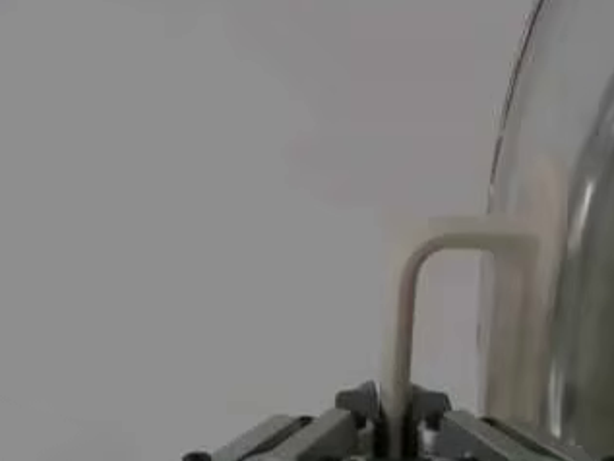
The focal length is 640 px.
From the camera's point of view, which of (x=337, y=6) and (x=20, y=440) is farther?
(x=20, y=440)

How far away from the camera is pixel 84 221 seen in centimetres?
48.0

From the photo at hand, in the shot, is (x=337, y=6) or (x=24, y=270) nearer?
(x=337, y=6)

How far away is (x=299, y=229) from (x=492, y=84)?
0.576 ft

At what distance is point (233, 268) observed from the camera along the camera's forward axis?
48.1 cm

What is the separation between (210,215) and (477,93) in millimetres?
213

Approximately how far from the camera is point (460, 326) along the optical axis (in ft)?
1.585

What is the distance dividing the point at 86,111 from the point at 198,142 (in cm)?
8.3

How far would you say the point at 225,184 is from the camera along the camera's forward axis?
0.470 meters

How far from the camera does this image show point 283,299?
48.4 centimetres

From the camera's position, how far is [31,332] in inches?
19.62

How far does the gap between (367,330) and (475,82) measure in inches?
7.88

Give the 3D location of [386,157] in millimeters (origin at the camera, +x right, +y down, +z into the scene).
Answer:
(59, -53, 464)

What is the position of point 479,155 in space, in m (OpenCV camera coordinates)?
(0.127, -0.055, 0.461)

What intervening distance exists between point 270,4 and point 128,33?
101 mm

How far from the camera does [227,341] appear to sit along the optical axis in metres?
0.491

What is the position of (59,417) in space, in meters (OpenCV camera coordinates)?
(-0.193, 0.146, 0.508)

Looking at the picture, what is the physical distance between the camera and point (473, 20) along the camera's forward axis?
0.445 m

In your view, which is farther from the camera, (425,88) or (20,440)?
(20,440)

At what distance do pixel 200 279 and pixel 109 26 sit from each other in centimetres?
19.0

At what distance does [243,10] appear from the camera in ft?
1.469
